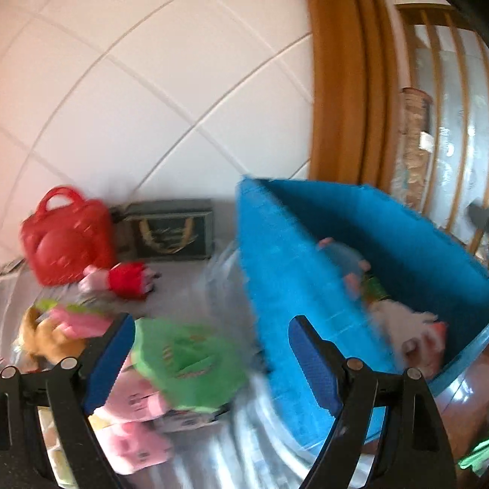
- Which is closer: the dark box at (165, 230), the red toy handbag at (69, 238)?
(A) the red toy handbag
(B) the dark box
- (A)
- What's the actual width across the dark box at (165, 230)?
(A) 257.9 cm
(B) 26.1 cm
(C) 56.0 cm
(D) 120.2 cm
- (B)
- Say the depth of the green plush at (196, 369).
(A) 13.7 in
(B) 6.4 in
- (A)
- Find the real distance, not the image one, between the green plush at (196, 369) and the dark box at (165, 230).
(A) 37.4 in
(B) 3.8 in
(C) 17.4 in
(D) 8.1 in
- (C)
